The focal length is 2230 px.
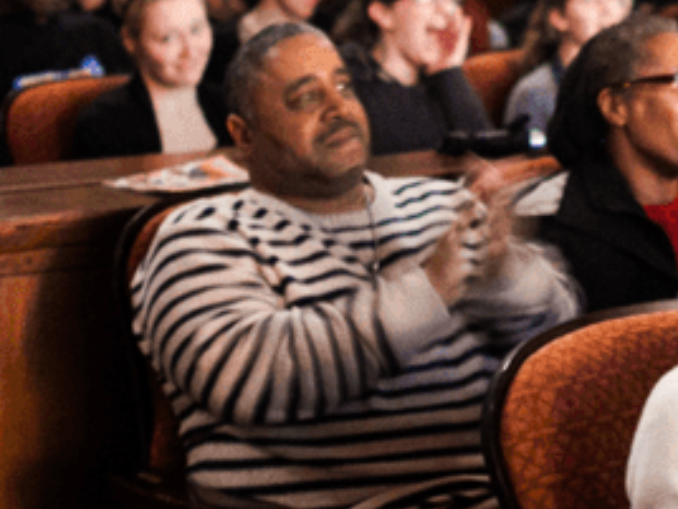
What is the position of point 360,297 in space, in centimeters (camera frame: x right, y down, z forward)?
(2, 4, 224)

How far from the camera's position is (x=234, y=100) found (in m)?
2.51

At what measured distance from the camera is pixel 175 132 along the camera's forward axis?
365cm

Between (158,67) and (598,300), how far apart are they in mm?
1311

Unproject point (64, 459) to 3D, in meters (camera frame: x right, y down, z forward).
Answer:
(-0.30, 0.23, 2.60)

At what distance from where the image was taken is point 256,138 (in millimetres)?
2465

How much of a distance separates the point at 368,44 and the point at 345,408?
66.2 inches

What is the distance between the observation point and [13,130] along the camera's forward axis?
12.2 feet

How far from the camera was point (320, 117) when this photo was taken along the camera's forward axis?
244 centimetres

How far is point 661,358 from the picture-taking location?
6.70ft

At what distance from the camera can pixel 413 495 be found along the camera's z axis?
2339 millimetres

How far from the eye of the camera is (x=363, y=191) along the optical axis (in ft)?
8.34

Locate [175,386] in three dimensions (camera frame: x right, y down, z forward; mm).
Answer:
(-162, 133, 2336)

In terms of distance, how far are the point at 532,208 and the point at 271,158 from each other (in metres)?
0.39

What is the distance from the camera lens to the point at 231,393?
224cm

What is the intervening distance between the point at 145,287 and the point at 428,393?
1.03 ft
